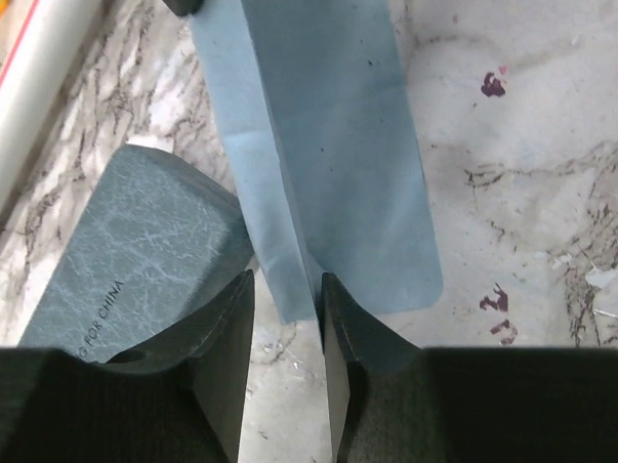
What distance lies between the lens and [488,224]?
0.15 m

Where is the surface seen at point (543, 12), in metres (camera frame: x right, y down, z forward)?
(0.083, -0.078, 0.142)

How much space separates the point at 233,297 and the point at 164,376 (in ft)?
0.19

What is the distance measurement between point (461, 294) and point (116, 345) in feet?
0.45

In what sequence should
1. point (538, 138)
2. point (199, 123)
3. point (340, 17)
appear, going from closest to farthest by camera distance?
point (538, 138) → point (340, 17) → point (199, 123)

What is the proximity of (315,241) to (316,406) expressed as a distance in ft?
0.23

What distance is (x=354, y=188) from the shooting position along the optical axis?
0.16m

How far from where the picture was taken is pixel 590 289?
137 mm

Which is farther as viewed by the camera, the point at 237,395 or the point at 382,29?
the point at 382,29

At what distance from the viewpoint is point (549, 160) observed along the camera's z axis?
0.463 feet

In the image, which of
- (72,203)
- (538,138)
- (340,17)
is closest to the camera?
(538,138)

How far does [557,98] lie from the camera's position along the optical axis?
140 mm

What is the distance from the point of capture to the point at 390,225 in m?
0.16

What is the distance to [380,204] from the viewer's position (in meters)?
0.16

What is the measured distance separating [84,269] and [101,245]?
0.01 metres

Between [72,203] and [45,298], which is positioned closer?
[45,298]

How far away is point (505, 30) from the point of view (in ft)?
0.48

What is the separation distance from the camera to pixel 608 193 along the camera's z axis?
135 millimetres

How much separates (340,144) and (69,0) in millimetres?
151

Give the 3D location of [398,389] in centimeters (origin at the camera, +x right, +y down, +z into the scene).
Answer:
(1.0, 1.7, 4.4)

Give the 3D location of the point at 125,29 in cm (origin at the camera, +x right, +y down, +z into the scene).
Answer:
(-9.5, -10.5, 20.5)

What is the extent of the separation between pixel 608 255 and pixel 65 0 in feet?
0.83

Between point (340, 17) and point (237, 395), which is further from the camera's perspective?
point (340, 17)
